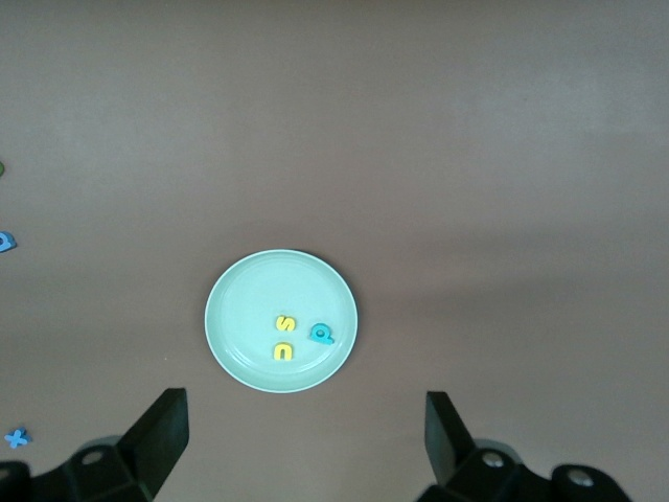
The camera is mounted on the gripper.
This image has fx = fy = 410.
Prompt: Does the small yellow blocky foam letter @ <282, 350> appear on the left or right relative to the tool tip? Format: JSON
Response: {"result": "left"}

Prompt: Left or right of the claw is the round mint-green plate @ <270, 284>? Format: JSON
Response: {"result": "left"}

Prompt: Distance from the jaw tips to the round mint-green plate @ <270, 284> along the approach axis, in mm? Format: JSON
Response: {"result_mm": 373}

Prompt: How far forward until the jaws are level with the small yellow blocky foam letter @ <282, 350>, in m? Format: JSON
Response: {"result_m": 0.379}

